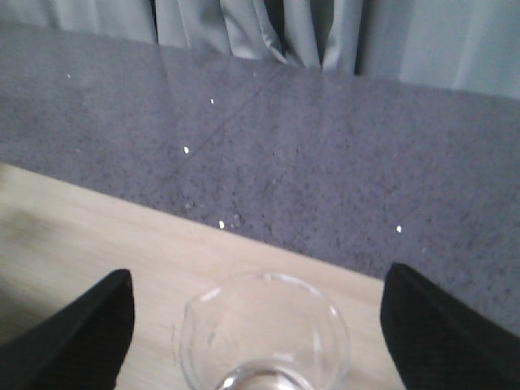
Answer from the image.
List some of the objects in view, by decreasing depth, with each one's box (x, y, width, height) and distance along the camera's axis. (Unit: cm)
gray curtain: [0, 0, 520, 98]; 43.1 cm
clear glass cup: [176, 273, 173, 117]; 18.3 cm

